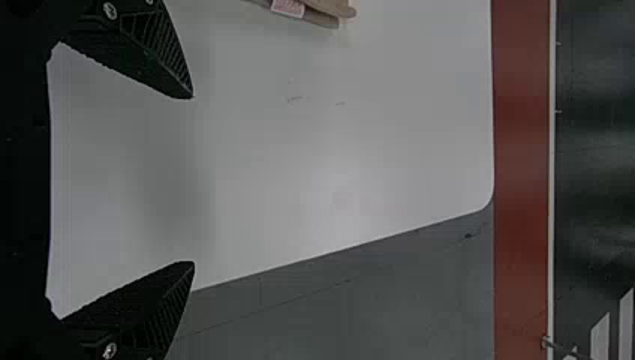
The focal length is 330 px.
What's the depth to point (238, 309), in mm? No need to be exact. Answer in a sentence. Point (238, 309) has a depth from the camera of 1078 mm.
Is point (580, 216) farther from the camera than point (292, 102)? yes
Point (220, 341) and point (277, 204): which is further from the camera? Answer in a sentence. Depth comparison of point (220, 341) and point (277, 204): the farther is point (220, 341).
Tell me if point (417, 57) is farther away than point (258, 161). yes
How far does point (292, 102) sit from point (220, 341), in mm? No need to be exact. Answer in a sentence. distance from point (220, 341) to point (292, 102) is roughly 1016 mm
